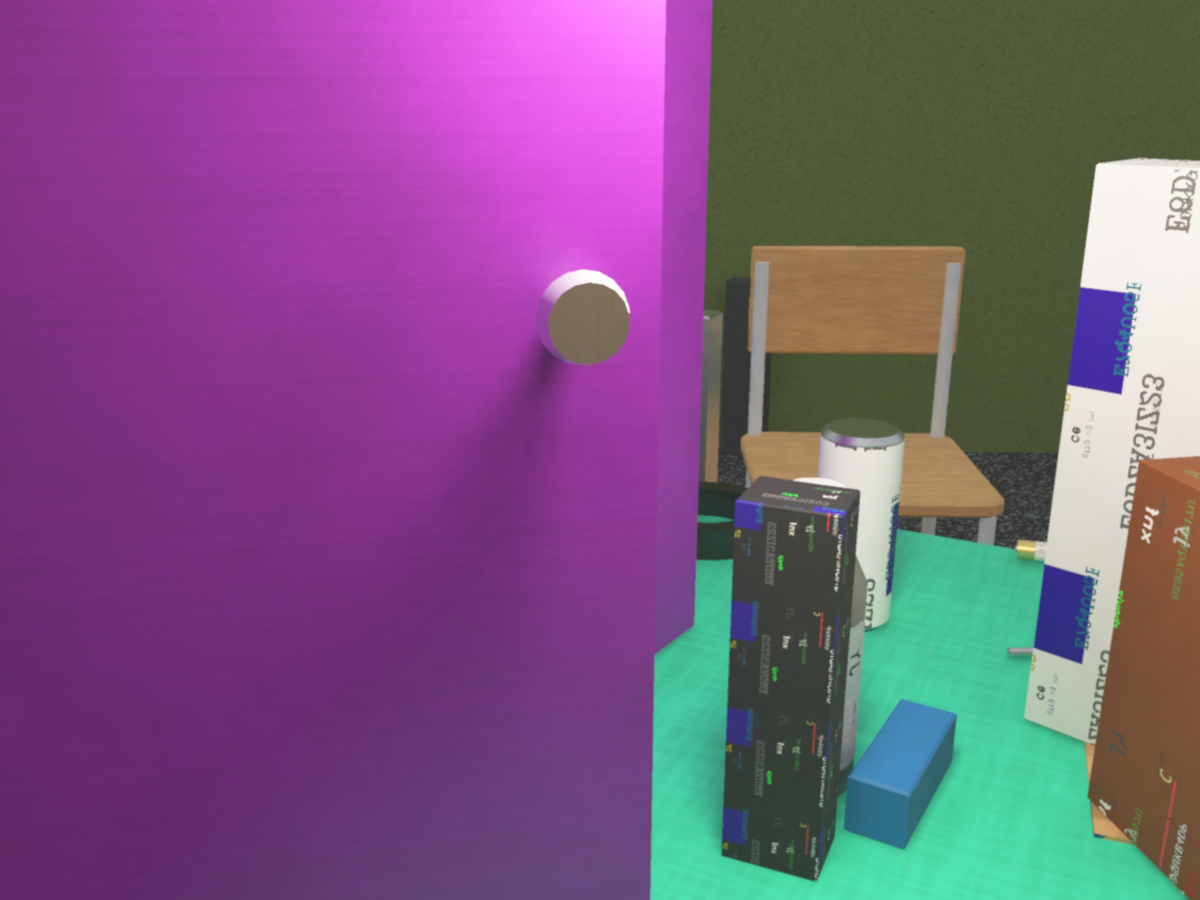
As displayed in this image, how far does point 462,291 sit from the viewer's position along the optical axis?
344mm

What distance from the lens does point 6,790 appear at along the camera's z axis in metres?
0.359

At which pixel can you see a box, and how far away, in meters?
(787,672), 0.495 meters

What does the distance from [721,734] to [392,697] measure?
11.90 inches

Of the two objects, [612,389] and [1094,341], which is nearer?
[612,389]

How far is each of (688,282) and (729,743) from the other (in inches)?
10.94

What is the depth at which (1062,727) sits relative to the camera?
633 millimetres

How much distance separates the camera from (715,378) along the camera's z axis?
192.3 cm

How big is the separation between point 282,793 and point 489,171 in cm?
21.4

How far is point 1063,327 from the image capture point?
3.629 metres

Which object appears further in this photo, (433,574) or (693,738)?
(693,738)

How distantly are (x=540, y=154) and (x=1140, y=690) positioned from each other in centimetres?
38.5

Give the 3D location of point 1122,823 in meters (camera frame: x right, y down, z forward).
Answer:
(0.251, 0.179, 0.550)

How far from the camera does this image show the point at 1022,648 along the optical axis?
0.716m

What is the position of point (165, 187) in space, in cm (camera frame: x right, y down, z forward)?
(-12.0, -7.2, 31.6)

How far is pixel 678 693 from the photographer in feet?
2.231

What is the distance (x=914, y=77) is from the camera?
11.194 ft
